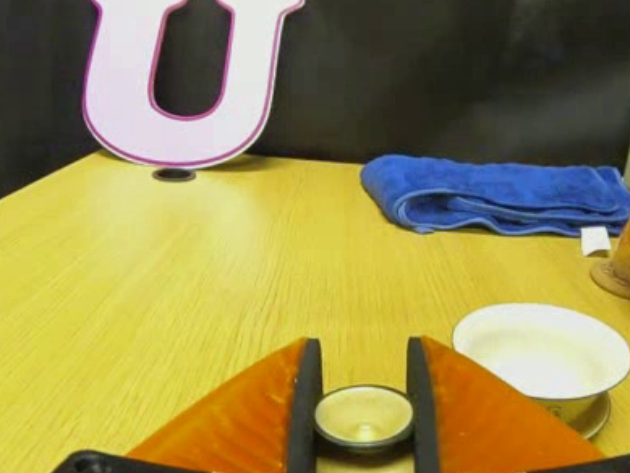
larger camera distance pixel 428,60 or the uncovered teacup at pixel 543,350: Pixel 428,60.
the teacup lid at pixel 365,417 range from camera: 12.1 centimetres.
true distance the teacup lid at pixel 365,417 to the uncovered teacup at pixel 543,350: 12.8 centimetres.
